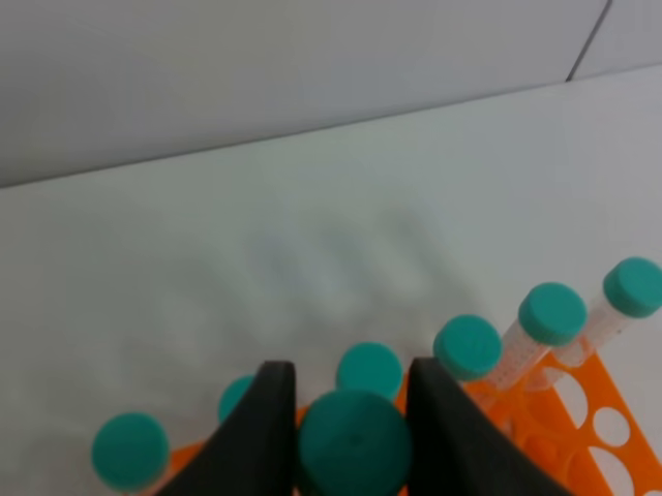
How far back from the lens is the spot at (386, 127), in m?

Roughly 0.388 meters

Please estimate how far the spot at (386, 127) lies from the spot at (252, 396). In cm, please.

Roughly 30.5 centimeters

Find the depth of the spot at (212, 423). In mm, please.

Roughly 281 millimeters

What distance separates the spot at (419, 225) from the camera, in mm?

Roughly 354 millimeters

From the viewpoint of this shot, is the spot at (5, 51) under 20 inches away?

Yes

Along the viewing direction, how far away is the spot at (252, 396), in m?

Roughly 0.103 meters

